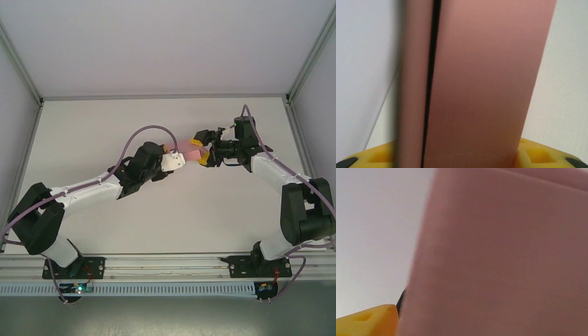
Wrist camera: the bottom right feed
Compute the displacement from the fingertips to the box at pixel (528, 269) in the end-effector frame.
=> That's 1.0 cm right, 3.9 cm up and 2.4 cm back.
